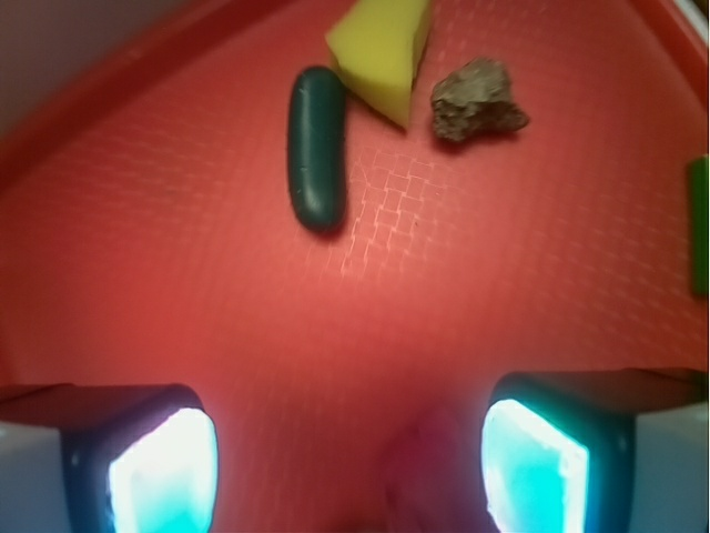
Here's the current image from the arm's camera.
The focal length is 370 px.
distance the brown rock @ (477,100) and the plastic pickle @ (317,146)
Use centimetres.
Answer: ~6.6 cm
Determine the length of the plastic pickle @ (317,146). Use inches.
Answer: It comes to about 2.9 in.
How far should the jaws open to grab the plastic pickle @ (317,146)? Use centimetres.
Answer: roughly 2.5 cm
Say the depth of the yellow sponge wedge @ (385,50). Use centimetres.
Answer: 14.4 cm, roughly.
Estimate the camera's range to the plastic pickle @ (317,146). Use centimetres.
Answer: Approximately 15.4 cm.
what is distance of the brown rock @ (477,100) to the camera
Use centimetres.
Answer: I'd estimate 13.7 cm.
